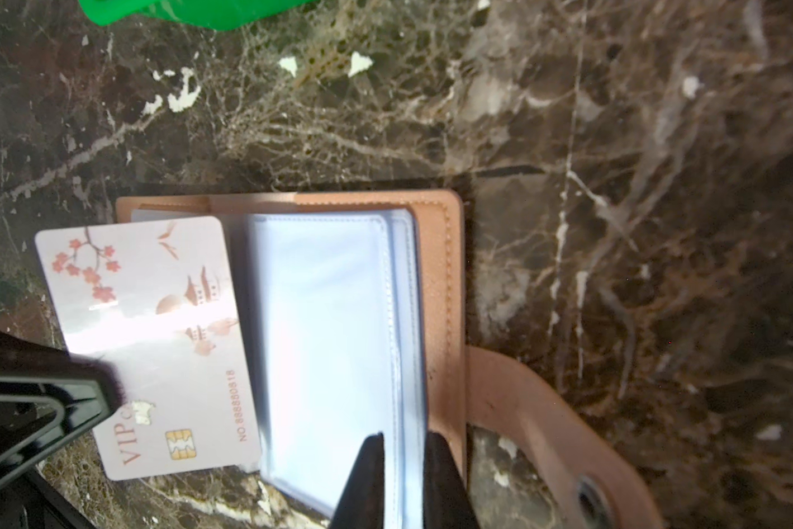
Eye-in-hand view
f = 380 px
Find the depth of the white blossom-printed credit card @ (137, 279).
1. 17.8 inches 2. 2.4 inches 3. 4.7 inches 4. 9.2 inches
3. 4.7 inches
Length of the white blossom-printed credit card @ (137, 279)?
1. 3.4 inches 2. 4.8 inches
1. 3.4 inches
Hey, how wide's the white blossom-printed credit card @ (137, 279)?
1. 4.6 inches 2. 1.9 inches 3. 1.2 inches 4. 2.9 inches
2. 1.9 inches
